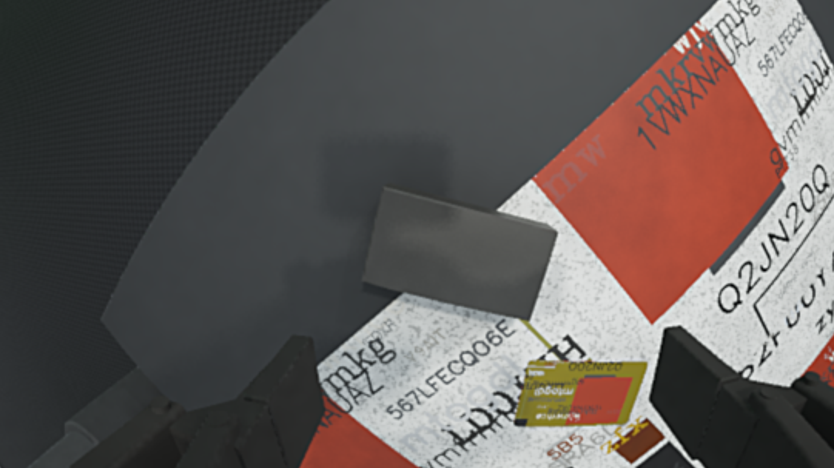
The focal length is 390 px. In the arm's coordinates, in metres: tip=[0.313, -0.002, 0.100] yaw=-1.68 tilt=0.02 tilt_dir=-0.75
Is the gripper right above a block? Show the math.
Block: at (458, 253)
Going straight down, the gripper lands at: (473, 275)
Error right in the picture ≈ -0.006 m
Error up in the picture ≈ 0.011 m
Picture right, in the arm's axes = (cos(yaw), sin(yaw)) = (cos(-1.68), sin(-1.68)) = (-0.109, -0.994)
Picture up, in the arm's axes = (-sin(yaw), cos(yaw)) = (0.994, -0.109)
Move = error right × picture right + error up × picture up = -0.006 × (-0.109, -0.994) + 0.011 × (0.994, -0.109) = (0.012, 0.005) m
New position = tip + move = (0.313, -0.002) + (0.012, 0.005) = (0.325, 0.003) m
Distance to move = √(0.012² + 0.005²) = 0.013 m
Lined up (within 0.02 m)? 0.013 < 0.02, so yes
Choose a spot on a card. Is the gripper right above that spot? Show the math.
Card: at (578, 393)
Going straight down, the gripper lands at: (473, 275)
Error right in the picture ≈ 0.072 m
Error up in the picture ≈ -0.095 m
Picture right, in the arm's axes = (cos(yaw), sin(yaw)) = (cos(-1.68), sin(-1.68)) = (-0.109, -0.994)
Picture up, in the arm's axes = (-sin(yaw), cos(yaw)) = (0.994, -0.109)
Move = error right × picture right + error up × picture up = 0.072 × (-0.109, -0.994) + (-0.095) × (0.994, -0.109) = (-0.102, -0.061) m
New position = tip + move = (0.313, -0.002) + (-0.102, -0.061) = (0.211, -0.063) m
Distance to move = √((-0.102)² + (-0.061)²) = 0.119 m
Lined up (within 0.02 m)? 0.119 ≥ 0.02, so no
